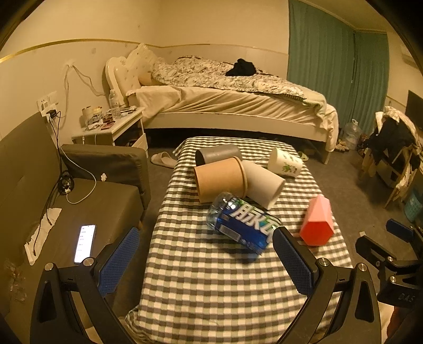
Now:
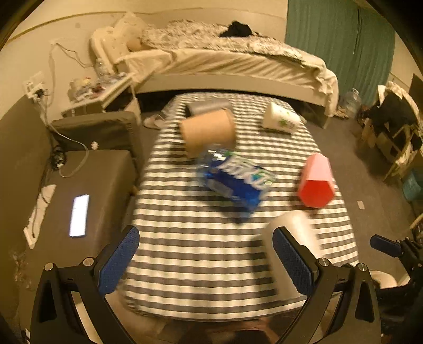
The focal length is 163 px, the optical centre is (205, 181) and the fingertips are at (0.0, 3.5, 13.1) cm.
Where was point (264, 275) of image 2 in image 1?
[268, 308]
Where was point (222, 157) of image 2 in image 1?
[232, 205]
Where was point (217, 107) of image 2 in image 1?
[227, 155]
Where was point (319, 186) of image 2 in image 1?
[319, 226]
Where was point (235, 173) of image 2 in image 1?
[244, 220]
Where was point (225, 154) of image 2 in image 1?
[235, 203]
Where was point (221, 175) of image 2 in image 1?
[231, 222]
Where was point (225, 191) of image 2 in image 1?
[235, 236]
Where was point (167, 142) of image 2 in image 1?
[179, 186]
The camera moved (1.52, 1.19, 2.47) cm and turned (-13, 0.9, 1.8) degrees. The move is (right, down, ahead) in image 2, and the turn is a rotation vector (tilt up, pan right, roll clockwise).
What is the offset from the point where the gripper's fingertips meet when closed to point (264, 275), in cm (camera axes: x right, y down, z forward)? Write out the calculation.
In image 1: (268, 308)
Lens distortion: too large to triangulate
Depth by eye ~ 18.1 cm
Right of the camera ~ 7.8 cm
Down from the camera ~ 12.6 cm
Offset = (right, down, depth) - fingertips = (7.8, 12.6, 18.1) - (0.0, 3.5, 13.1) = (7.8, 9.1, 5.0) cm
Would closing now pinch that exact spot? no
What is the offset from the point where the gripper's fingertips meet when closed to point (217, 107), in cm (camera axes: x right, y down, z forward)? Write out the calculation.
In image 1: (227, 155)
Lens distortion: small
Corrected for the turn = (227, 155) rotated by (13, -0.9, -1.8) degrees = (224, 114)
Parallax in x = 224 - 217 = 7 px, too small to triangulate
Depth by eye ~ 31.6 cm
Right of the camera ~ 2.5 cm
Down from the camera ~ -15.4 cm
Offset = (right, down, depth) - fingertips = (2.5, -15.4, 31.6) - (0.0, 3.5, 13.1) = (2.5, -18.9, 18.5) cm
Would closing now pinch that exact spot? no
